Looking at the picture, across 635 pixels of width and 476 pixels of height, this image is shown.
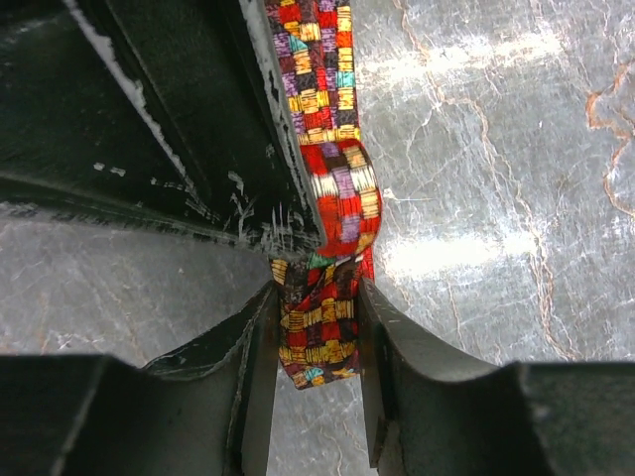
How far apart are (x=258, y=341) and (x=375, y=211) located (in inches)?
2.11

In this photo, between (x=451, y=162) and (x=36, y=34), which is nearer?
(x=36, y=34)

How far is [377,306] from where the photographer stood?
0.11m

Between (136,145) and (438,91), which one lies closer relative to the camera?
(136,145)

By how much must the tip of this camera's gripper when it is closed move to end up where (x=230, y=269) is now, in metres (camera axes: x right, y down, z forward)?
(-0.039, -0.006, 0.023)

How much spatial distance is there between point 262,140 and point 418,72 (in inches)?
3.84

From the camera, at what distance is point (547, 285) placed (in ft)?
0.56

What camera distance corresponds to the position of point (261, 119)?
0.269 ft

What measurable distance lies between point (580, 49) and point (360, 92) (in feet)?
0.29

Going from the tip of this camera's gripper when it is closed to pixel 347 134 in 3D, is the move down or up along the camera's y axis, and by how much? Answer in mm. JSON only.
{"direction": "up", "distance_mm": 58}

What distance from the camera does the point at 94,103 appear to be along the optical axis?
6.9 cm

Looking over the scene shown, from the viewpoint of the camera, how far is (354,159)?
12.3cm

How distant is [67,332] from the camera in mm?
180

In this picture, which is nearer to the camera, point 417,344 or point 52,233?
point 417,344

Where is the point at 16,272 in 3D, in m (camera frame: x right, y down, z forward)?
(-0.140, 0.015, 0.175)

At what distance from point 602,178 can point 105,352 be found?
0.766 ft

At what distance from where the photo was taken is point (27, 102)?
0.07 meters

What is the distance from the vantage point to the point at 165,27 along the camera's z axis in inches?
2.61

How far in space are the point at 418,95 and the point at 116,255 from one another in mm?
147

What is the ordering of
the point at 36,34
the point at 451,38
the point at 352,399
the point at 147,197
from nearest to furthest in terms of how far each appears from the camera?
the point at 36,34
the point at 147,197
the point at 451,38
the point at 352,399

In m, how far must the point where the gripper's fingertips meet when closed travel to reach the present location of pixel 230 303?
0.05

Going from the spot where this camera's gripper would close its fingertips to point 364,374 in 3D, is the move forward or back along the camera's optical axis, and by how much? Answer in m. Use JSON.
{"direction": "back", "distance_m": 0.035}

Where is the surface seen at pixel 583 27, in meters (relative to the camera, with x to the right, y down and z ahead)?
(0.101, -0.083, 0.150)

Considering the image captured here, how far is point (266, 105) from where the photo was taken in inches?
3.05

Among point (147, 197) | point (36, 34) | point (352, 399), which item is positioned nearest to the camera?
point (36, 34)

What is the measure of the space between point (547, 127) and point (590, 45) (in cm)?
3.4

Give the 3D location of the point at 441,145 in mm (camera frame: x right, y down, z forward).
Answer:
(48, -39, 160)
